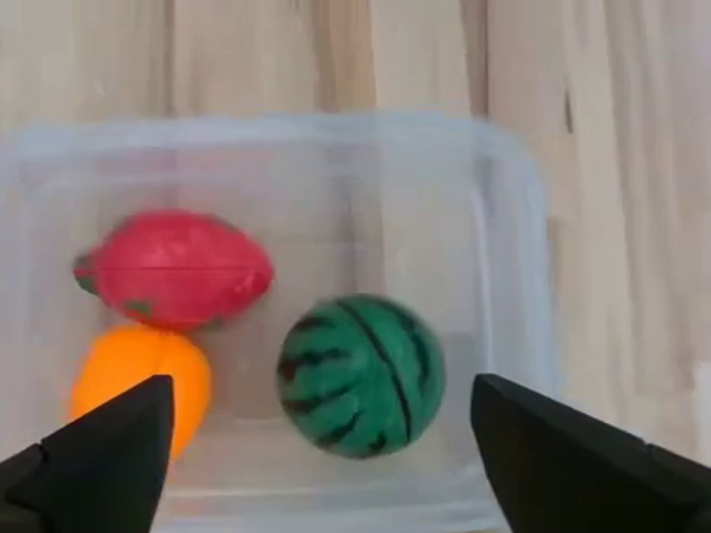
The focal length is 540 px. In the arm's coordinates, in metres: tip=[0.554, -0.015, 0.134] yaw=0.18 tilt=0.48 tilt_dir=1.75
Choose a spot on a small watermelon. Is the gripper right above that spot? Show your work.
Small watermelon: at (360, 373)
Spot straight below the gripper: (315, 386)
Gap right in the image ≈ 0.014 m
Gap up in the image ≈ 0.005 m
Image right, in the arm's axes = (cos(yaw), sin(yaw)) = (cos(0.18), sin(0.18)) = (0.984, 0.179)
Image up, in the arm's axes = (-sin(yaw), cos(yaw)) = (-0.179, 0.984)
Move = gap right × image right + gap up × image up = 0.014 × (0.984, 0.179) + 0.005 × (-0.179, 0.984) = (0.013, 0.007) m
Goal = tip + move = (0.554, -0.015) + (0.013, 0.007) = (0.567, -0.008) m
Distance to move = √(0.013² + 0.007²) = 0.015 m
Lined up (within 0.02 m)? 0.015 < 0.02, so yes
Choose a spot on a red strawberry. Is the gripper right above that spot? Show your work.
Red strawberry: at (175, 265)
Spot straight below the gripper: (315, 386)
Gap right in the image ≈ -0.049 m
Gap up in the image ≈ 0.042 m
Image right, in the arm's axes = (cos(yaw), sin(yaw)) = (cos(0.18), sin(0.18)) = (0.984, 0.179)
Image up, in the arm's axes = (-sin(yaw), cos(yaw)) = (-0.179, 0.984)
Move = gap right × image right + gap up × image up = -0.049 × (0.984, 0.179) + 0.042 × (-0.179, 0.984) = (-0.056, 0.033) m
Goal = tip + move = (0.554, -0.015) + (-0.056, 0.033) = (0.498, 0.018) m
Distance to move = √((-0.056)² + 0.033²) = 0.065 m
Lined up (within 0.02 m)? 0.065 ≥ 0.02, so no
